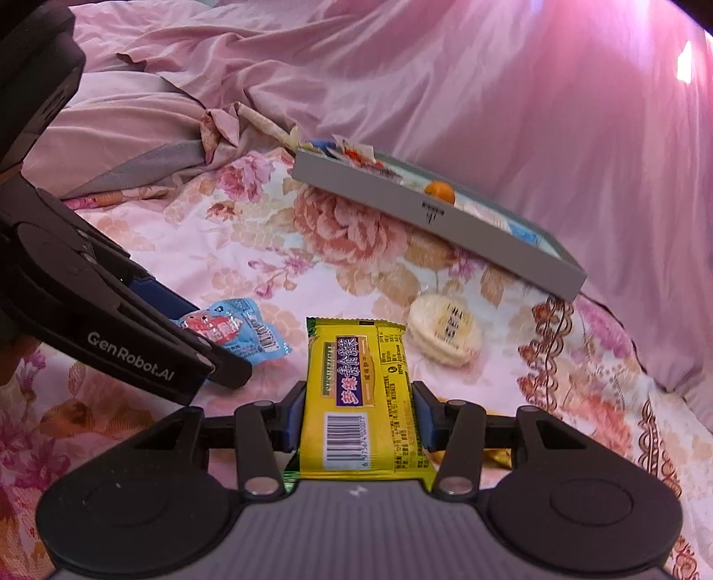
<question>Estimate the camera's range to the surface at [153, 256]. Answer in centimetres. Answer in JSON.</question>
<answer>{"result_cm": 24.0}</answer>
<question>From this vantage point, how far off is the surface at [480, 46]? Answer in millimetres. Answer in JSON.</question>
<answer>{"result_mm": 409}</answer>
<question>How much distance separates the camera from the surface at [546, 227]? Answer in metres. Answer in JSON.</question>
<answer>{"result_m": 0.511}</answer>
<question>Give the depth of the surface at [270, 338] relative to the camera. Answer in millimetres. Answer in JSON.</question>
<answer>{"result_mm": 189}</answer>
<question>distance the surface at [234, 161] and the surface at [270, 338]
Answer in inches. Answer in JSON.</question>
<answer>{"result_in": 13.2}</answer>
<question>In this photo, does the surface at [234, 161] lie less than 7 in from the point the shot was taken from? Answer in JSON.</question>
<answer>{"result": false}</answer>
